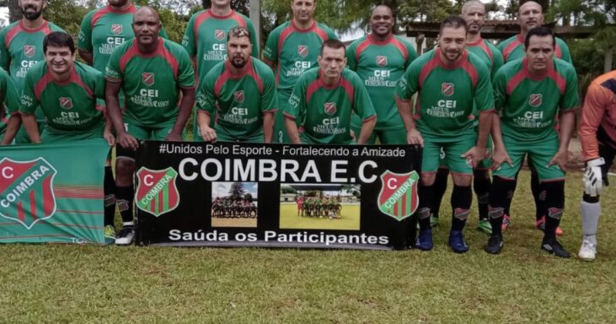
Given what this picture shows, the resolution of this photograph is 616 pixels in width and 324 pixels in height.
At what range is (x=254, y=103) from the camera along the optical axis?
5199mm

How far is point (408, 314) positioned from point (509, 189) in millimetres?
2025

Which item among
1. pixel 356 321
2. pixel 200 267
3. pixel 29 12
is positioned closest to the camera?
pixel 356 321

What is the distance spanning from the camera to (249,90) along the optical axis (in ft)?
16.9

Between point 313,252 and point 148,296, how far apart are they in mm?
1515

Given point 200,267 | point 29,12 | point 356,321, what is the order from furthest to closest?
point 29,12
point 200,267
point 356,321

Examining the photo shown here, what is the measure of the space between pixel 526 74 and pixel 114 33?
12.1ft

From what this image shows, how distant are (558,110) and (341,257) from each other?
2252mm

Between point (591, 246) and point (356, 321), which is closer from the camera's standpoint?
point (356, 321)

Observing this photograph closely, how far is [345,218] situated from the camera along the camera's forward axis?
16.5 feet

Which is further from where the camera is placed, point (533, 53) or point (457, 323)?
point (533, 53)

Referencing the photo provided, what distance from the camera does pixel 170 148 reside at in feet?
16.2

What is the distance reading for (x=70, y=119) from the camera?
511 centimetres

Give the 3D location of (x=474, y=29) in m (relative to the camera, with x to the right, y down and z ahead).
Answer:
(1.60, -1.28, 5.92)

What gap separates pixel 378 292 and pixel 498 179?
1.75 m

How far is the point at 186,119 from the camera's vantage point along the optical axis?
5.28 m

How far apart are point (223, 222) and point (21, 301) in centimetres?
173

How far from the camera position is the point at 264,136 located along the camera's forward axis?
17.4ft

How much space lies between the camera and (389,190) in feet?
16.6

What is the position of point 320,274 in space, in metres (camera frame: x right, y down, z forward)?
(0.09, 0.80, 4.36)

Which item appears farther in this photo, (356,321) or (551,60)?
(551,60)

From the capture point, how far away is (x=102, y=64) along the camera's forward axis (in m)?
5.59

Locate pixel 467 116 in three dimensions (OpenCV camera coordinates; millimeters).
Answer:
(1329, -388, 5162)
